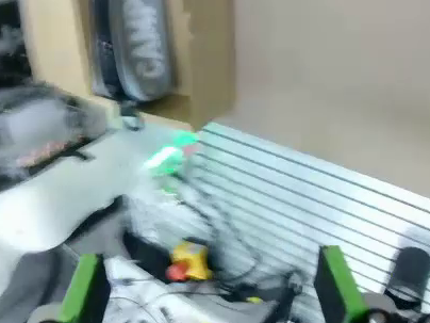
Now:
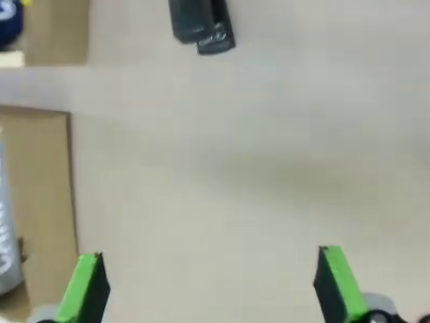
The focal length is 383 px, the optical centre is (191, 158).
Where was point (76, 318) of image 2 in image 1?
on the gripper
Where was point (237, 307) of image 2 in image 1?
[399, 93]
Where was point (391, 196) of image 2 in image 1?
out of view
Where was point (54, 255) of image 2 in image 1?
[214, 42]
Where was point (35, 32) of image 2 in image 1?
out of view
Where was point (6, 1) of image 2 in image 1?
out of view
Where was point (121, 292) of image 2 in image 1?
[278, 86]
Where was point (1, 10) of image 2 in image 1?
out of view
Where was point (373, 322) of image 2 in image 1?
on the gripper
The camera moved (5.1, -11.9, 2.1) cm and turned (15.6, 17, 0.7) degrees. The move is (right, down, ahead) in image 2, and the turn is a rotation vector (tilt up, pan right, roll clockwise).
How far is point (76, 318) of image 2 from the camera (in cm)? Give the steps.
Match in image 1: it moves with the camera, so can't triangulate
Depth ≈ 10.0 cm
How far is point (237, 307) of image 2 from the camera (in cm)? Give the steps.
Match in image 1: (399, 93)
Lens distortion: too large to triangulate
Depth ≈ 37.2 cm
